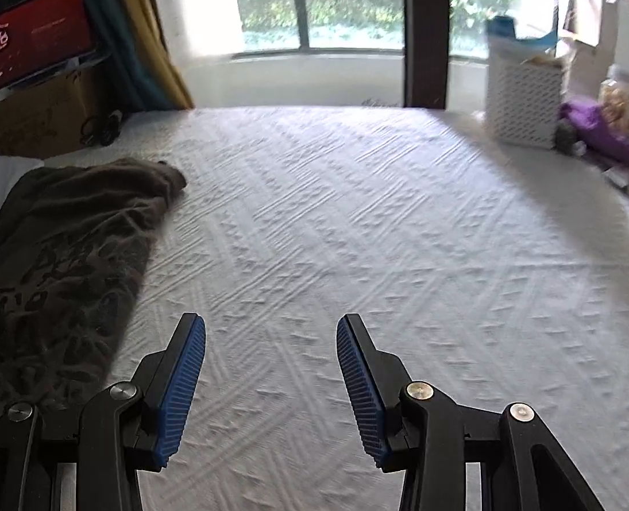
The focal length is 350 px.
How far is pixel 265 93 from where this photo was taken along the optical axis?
24.74 inches

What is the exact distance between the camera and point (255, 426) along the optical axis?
7.21 inches

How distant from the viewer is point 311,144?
0.429 metres

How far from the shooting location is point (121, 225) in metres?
0.277

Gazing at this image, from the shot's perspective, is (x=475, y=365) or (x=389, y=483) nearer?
(x=389, y=483)

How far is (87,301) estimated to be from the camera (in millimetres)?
226

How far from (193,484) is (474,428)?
0.158m

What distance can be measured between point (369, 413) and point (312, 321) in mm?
157

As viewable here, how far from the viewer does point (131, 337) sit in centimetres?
22.6

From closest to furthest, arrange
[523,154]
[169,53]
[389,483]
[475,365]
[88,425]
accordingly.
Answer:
[88,425]
[389,483]
[475,365]
[523,154]
[169,53]

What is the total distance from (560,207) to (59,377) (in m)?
0.473

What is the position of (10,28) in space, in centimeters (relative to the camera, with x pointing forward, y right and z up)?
(33.4, -50.1, 38.2)

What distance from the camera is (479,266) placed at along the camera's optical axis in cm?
26.7

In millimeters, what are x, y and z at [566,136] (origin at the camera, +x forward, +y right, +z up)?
(369, 347, 151)

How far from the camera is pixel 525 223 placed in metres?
0.298

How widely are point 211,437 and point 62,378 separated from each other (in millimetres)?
115

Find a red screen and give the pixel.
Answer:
[30, 39]

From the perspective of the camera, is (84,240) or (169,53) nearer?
(84,240)
